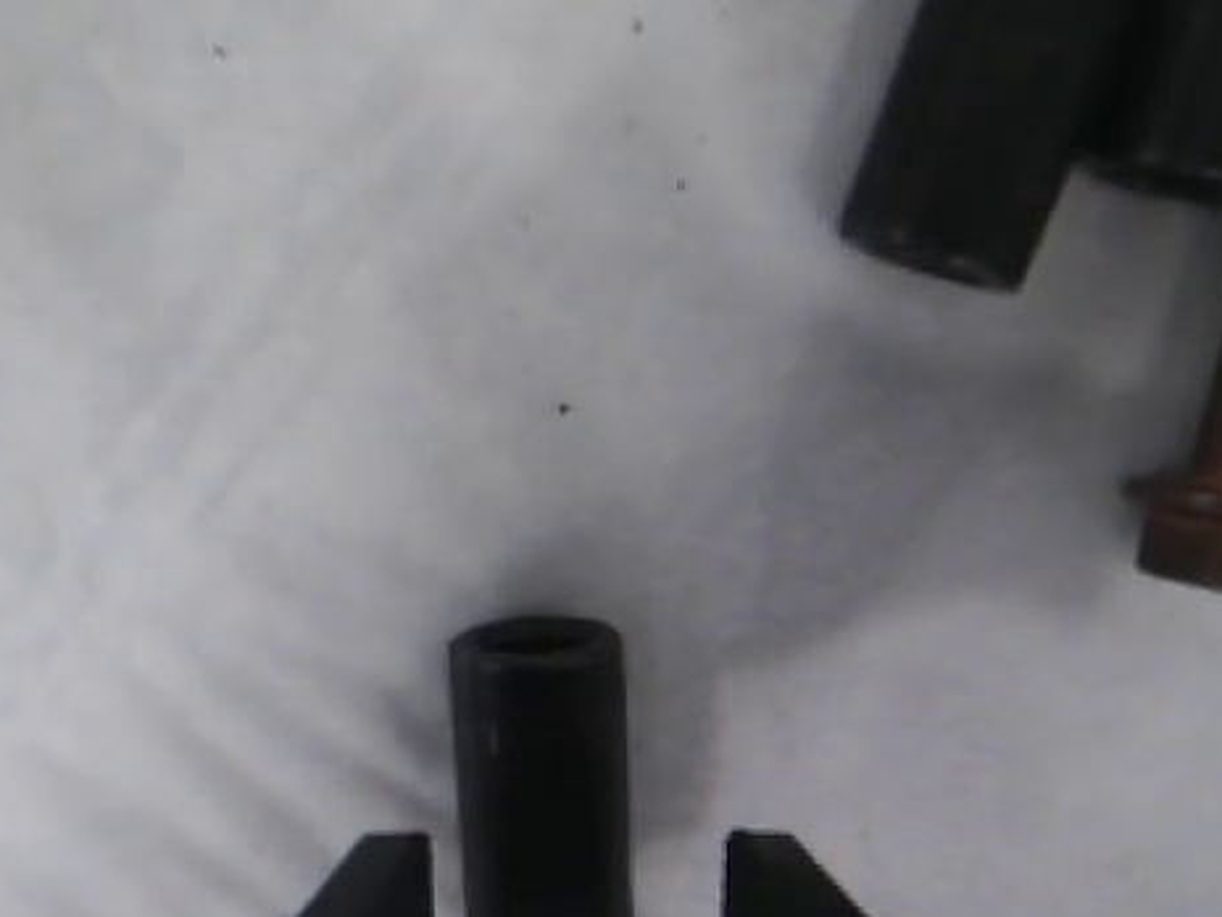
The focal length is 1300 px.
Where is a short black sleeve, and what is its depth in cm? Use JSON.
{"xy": [543, 794], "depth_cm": 12.5}
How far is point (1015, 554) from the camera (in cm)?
13.7
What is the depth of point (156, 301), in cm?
12.6
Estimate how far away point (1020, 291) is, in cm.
13.0
